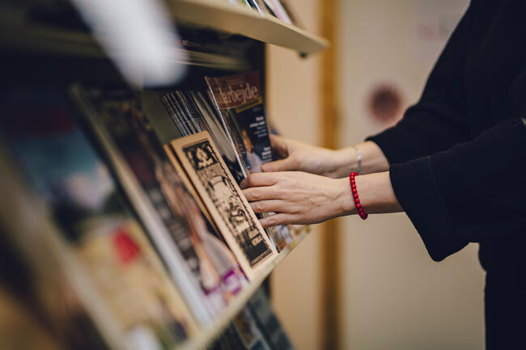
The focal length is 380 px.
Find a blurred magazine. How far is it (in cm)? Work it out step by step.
Position in the image: (163, 201)
Opposite edges: (98, 90), (224, 306)
Span in pixels = √((224 − 98)² + (306 − 90)²) = 250 px
Real span ≈ 27.0 cm
Depth = focal length × real span / span in pixels = 380 × 27.0 / 250 = 41.0 cm
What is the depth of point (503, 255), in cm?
58.4
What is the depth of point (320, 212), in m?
0.551
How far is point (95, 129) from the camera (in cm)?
38.3
